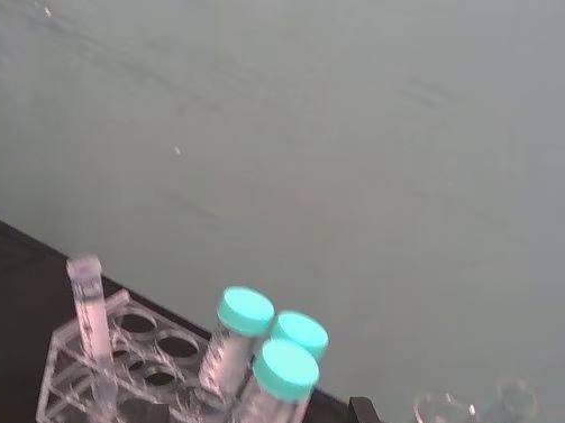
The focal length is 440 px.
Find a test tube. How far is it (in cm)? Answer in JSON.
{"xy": [85, 268], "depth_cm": 25.5}
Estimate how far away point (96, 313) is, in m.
0.26
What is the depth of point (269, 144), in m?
0.72
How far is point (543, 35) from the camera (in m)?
0.56
